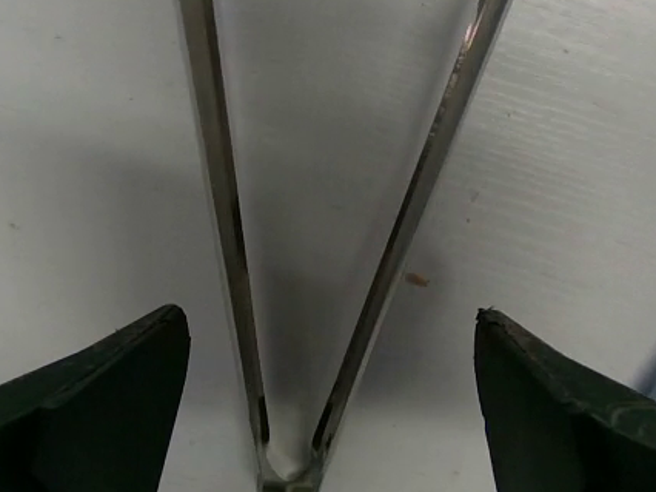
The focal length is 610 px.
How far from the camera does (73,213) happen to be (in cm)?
17.1

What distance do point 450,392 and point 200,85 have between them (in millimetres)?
118

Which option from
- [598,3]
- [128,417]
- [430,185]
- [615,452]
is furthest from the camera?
[430,185]

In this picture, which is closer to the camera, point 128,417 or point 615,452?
point 615,452

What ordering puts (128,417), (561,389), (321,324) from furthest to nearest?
(321,324), (128,417), (561,389)

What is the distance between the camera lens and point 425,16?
14.1cm

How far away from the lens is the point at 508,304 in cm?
17.4

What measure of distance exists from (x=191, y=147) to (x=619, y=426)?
12.2 cm

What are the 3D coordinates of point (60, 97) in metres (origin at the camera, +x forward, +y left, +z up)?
(0.156, 0.068, 0.038)

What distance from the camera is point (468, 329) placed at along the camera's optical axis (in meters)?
0.179

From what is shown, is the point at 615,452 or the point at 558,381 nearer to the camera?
the point at 615,452

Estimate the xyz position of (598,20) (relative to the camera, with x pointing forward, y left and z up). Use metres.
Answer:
(0.138, -0.063, 0.052)

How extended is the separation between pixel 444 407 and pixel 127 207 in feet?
0.377

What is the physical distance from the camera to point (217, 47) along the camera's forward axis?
14.8 centimetres

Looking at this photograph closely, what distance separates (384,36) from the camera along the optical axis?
143mm

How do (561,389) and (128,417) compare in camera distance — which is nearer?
(561,389)

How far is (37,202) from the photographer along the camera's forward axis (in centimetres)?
17.1

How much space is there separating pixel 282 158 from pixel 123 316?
72mm

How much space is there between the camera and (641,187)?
155 mm

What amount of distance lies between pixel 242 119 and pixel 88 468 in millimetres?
90

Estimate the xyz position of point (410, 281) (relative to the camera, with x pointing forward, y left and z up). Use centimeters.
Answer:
(17.3, -2.4, -1.0)

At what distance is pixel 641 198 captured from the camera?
15.6 centimetres

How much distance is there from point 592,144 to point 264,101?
3.30 inches
